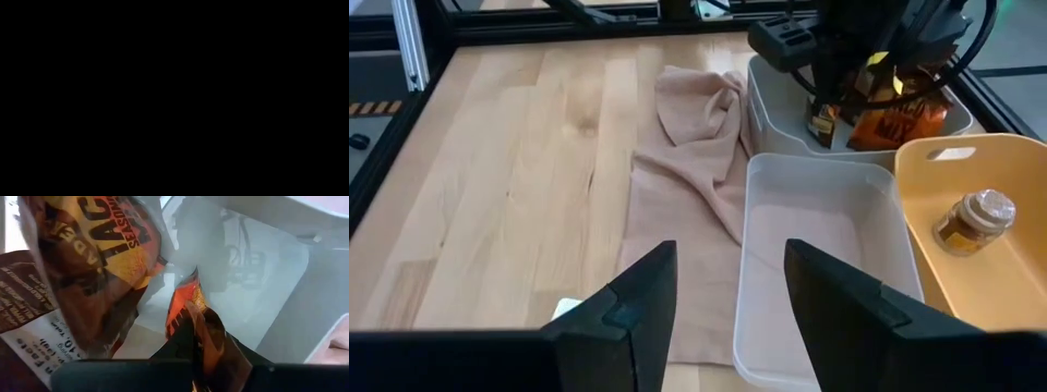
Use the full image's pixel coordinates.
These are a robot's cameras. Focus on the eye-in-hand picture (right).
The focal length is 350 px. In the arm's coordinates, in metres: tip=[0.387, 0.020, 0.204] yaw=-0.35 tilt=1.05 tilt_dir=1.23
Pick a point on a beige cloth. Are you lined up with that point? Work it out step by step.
Beige cloth: at (688, 185)
Spot straight below the gripper: (718, 388)
Gap right in the image ~ -0.027 m
Gap up in the image ~ 0.189 m
Image right, in the arm's axes = (cos(yaw), sin(yaw)) = (cos(-0.35), sin(-0.35)) = (0.939, -0.343)
Image up, in the arm's axes = (-sin(yaw), cos(yaw)) = (0.343, 0.939)
Move = gap right * image right + gap up * image up = -0.027 * (0.939, -0.343) + 0.189 * (0.343, 0.939) = (0.039, 0.187) m
New position = tip + move = (0.387, 0.020) + (0.039, 0.187) = (0.426, 0.207) m
Length of the move = sqrt(0.039**2 + 0.187**2) = 0.191 m
Lined up (within 0.02 m)? 0.191 >= 0.02, so no
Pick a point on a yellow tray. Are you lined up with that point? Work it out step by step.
Yellow tray: at (1015, 163)
Spot straight below the gripper: (718, 388)
Gap right in the image ~ 0.283 m
Gap up in the image ~ 0.177 m
Image right, in the arm's axes = (cos(yaw), sin(yaw)) = (cos(-0.35), sin(-0.35)) = (0.939, -0.343)
Image up, in the arm's axes = (-sin(yaw), cos(yaw)) = (0.343, 0.939)
Move = gap right * image right + gap up * image up = 0.283 * (0.939, -0.343) + 0.177 * (0.343, 0.939) = (0.326, 0.069) m
New position = tip + move = (0.387, 0.020) + (0.326, 0.069) = (0.713, 0.089) m
Length of the move = sqrt(0.326**2 + 0.069**2) = 0.333 m
Lined up (within 0.02 m)? 0.333 >= 0.02, so no
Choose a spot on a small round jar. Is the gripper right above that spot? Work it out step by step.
Small round jar: at (973, 221)
Spot straight below the gripper: (718, 388)
Gap right in the image ~ 0.222 m
Gap up in the image ~ 0.118 m
Image right, in the arm's axes = (cos(yaw), sin(yaw)) = (cos(-0.35), sin(-0.35)) = (0.939, -0.343)
Image up, in the arm's axes = (-sin(yaw), cos(yaw)) = (0.343, 0.939)
Move = gap right * image right + gap up * image up = 0.222 * (0.939, -0.343) + 0.118 * (0.343, 0.939) = (0.249, 0.035) m
New position = tip + move = (0.387, 0.020) + (0.249, 0.035) = (0.636, 0.055) m
Length of the move = sqrt(0.249**2 + 0.035**2) = 0.251 m
Lined up (within 0.02 m)? 0.251 >= 0.02, so no
